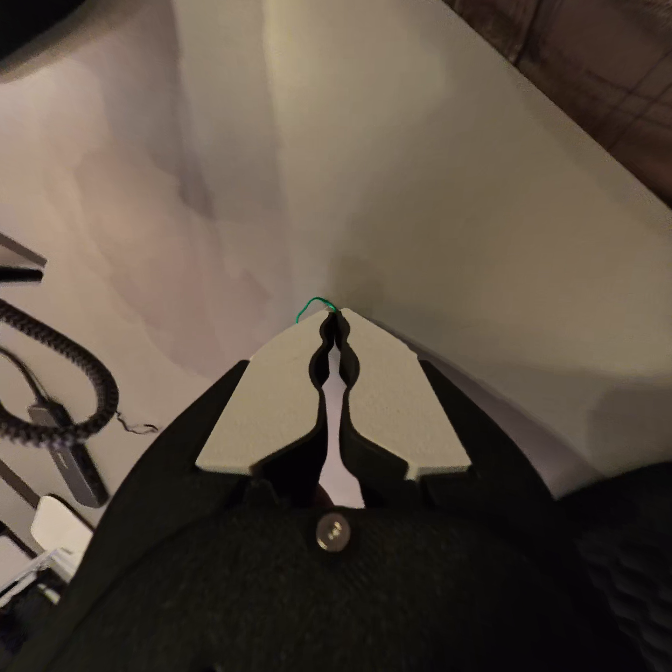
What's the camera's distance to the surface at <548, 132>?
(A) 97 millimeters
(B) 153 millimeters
A
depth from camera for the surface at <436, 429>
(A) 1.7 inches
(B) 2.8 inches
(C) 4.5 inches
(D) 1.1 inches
B
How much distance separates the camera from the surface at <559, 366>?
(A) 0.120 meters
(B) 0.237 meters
A
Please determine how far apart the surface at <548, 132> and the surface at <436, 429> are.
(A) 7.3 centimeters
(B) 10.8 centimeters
B
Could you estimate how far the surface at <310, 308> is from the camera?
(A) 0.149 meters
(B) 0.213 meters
A
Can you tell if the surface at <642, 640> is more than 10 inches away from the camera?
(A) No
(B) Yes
A
